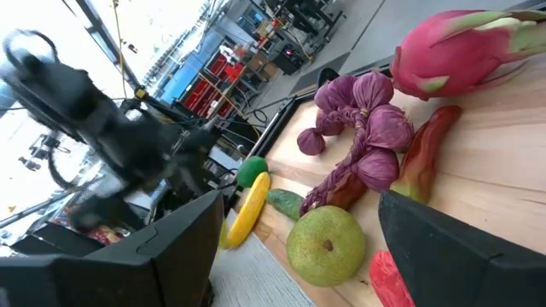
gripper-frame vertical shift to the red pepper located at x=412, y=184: down 6.1cm
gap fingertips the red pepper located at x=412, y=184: 18.6cm
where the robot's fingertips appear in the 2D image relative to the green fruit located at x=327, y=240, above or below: above
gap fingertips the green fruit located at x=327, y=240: 17.4cm
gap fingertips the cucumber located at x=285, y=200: 32.2cm
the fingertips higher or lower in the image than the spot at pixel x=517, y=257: higher
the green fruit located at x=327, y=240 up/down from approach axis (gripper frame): down 11.6cm
